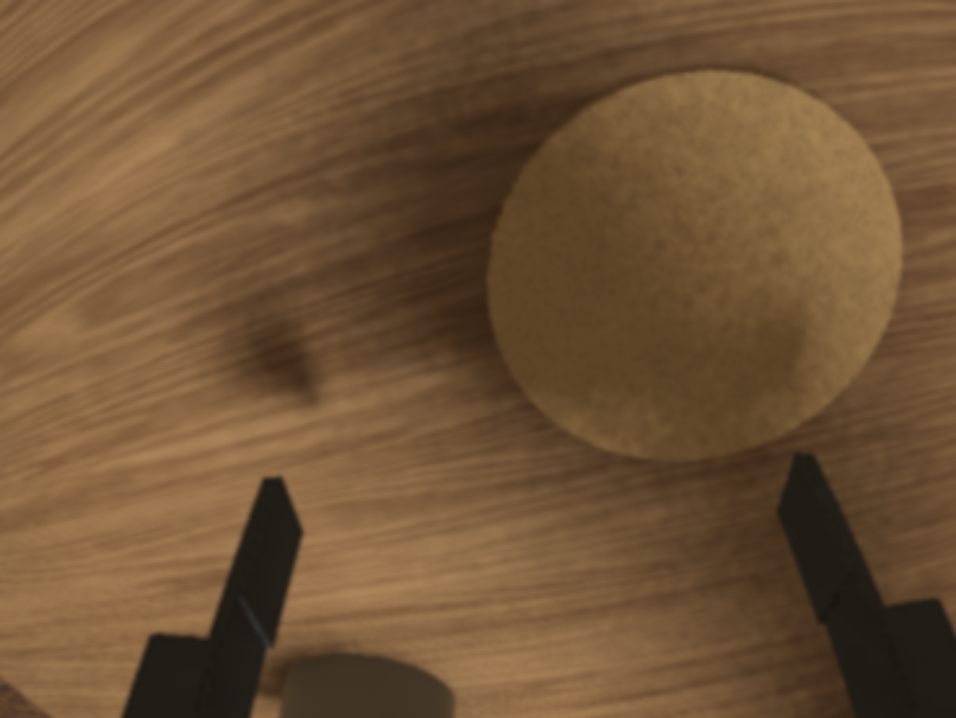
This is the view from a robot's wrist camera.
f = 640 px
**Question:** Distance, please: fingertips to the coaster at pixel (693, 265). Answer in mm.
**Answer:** 59 mm

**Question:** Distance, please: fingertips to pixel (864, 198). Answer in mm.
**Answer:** 96 mm

